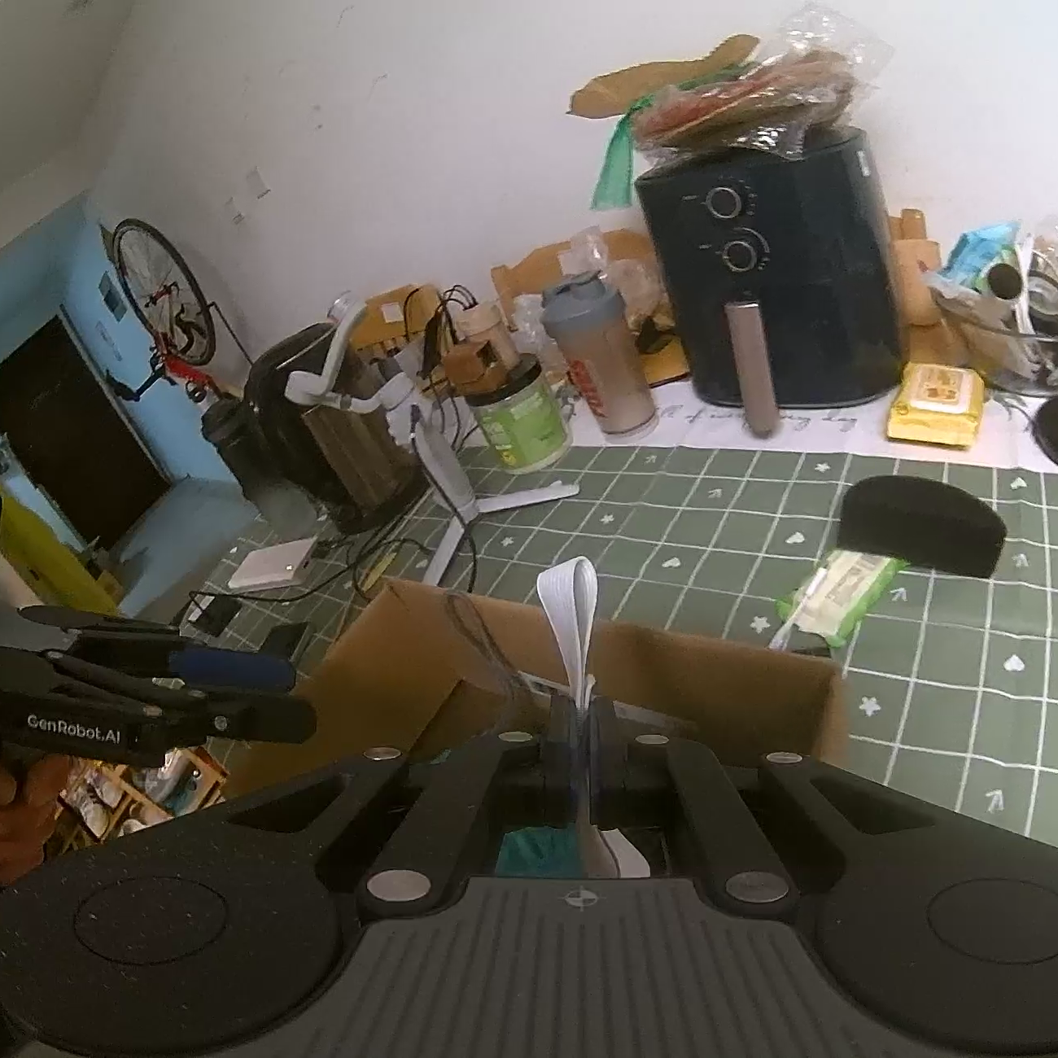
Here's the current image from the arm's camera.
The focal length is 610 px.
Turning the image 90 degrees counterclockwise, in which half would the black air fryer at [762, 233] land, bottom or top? top
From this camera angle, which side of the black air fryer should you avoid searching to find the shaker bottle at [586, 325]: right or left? right
